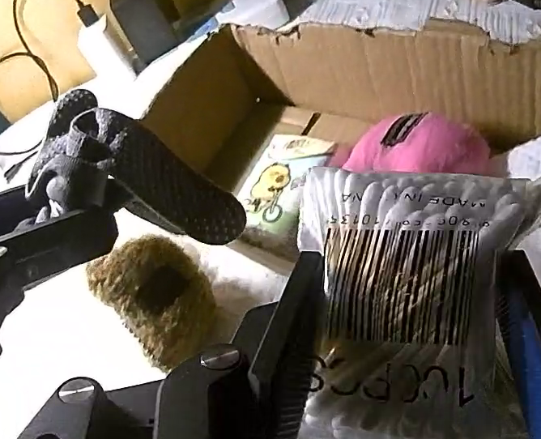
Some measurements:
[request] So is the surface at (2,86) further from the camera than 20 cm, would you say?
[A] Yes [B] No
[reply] A
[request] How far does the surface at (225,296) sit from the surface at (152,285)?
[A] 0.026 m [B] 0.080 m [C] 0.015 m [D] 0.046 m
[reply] D
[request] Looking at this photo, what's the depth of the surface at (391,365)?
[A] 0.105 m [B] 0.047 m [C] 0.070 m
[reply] A
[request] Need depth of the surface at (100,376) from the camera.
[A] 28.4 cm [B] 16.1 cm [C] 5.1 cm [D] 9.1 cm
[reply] A
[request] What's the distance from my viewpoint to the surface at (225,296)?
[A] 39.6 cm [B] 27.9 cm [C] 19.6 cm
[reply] B
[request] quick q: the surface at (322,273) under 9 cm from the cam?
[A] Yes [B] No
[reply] B
